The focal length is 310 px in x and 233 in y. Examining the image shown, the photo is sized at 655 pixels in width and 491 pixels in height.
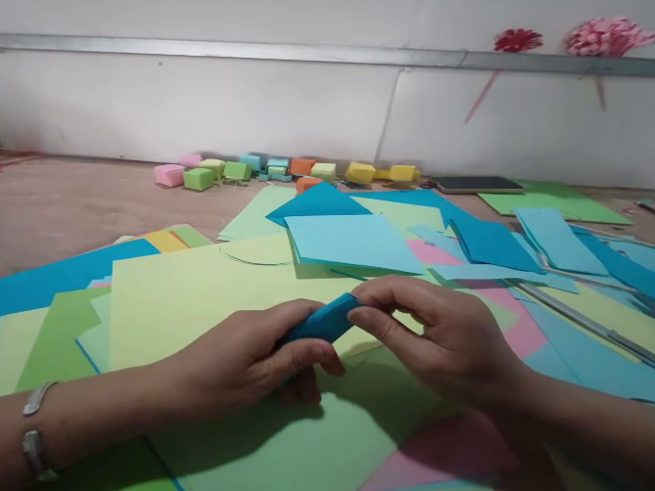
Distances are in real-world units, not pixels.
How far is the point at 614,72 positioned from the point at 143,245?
768mm

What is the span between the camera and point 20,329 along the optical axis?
250 millimetres

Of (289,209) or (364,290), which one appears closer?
(364,290)

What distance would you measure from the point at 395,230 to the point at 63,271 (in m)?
0.411

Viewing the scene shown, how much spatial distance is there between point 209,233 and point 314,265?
153 millimetres

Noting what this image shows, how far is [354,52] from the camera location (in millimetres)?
463

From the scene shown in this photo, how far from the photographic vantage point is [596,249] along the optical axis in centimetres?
48.1

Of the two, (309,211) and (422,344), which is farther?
(309,211)

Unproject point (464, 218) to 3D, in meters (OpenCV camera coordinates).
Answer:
(0.208, -0.060, 0.523)

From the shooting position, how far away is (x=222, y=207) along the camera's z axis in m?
0.464

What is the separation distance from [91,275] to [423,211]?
1.548 ft

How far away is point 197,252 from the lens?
35.9cm

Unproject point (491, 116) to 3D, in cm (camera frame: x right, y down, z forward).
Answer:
(30.2, -32.1, 59.2)

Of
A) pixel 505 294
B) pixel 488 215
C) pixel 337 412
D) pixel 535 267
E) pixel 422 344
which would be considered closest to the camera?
pixel 422 344

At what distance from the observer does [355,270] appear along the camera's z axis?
1.213ft

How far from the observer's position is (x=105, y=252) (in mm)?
342

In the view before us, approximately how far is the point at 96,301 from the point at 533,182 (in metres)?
0.817

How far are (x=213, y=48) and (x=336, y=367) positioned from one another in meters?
0.611

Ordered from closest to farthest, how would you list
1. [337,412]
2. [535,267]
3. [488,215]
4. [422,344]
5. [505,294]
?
1. [422,344]
2. [337,412]
3. [505,294]
4. [535,267]
5. [488,215]

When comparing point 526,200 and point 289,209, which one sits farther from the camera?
point 526,200

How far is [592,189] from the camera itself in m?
0.727

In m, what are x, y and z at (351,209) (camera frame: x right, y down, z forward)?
(0.034, -0.075, 0.479)

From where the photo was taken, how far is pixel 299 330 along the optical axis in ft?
0.731
